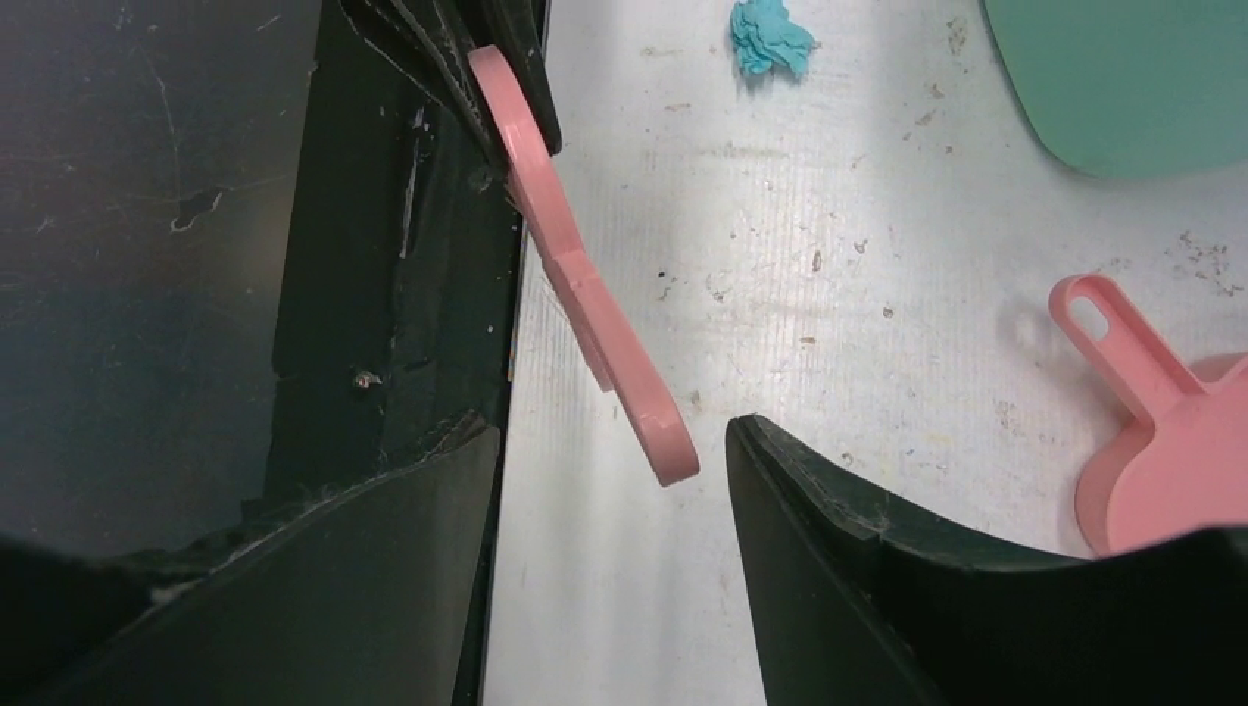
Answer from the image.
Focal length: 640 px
Question: Could a parallel gripper set to 0.07 meters close around the thin pink handle at x=1132, y=359? Reply YES or NO.
Answer: YES.

Question: Which is at less depth: the pink brush at x=617, y=359 or the thin pink handle at x=1132, y=359?
Answer: The pink brush.

